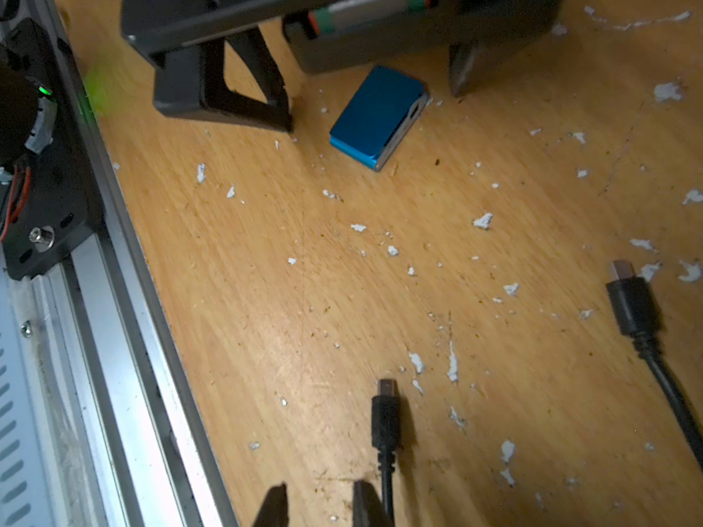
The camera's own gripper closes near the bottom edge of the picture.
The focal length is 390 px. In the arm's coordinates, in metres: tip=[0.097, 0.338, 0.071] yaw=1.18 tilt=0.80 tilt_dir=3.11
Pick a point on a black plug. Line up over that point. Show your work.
Black plug: at (385, 401)
Where the gripper would land: (311, 505)
Error right in the picture ≈ 0.010 m
Error up in the picture ≈ 0.023 m
Picture right, in the arm's axes = (cos(yaw), sin(yaw)) = (cos(1.18), sin(1.18)) = (0.381, 0.925)
Picture up, in the arm's axes = (-sin(yaw), cos(yaw)) = (-0.925, 0.381)
Move = error right × picture right + error up × picture up = 0.010 × (0.381, 0.925) + 0.023 × (-0.925, 0.381) = (-0.017, 0.018) m
New position = tip + move = (0.097, 0.338) + (-0.017, 0.018) = (0.080, 0.356) m
Distance to move = √((-0.017)² + 0.018²) = 0.025 m
Lined up to begin with (within 0.02 m)? 0.025 ≥ 0.02, so no
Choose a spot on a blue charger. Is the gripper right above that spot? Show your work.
Blue charger: at (385, 106)
Where the gripper would land: (311, 505)
Error right in the picture ≈ 0.015 m
Error up in the picture ≈ 0.148 m
Picture right, in the arm's axes = (cos(yaw), sin(yaw)) = (cos(1.18), sin(1.18)) = (0.381, 0.925)
Picture up, in the arm's axes = (-sin(yaw), cos(yaw)) = (-0.925, 0.381)
Move = error right × picture right + error up × picture up = 0.015 × (0.381, 0.925) + 0.148 × (-0.925, 0.381) = (-0.131, 0.070) m
New position = tip + move = (0.097, 0.338) + (-0.131, 0.070) = (-0.034, 0.408) m
Distance to move = √((-0.131)² + 0.070²) = 0.149 m
Lined up (within 0.02 m)? 0.149 ≥ 0.02, so no
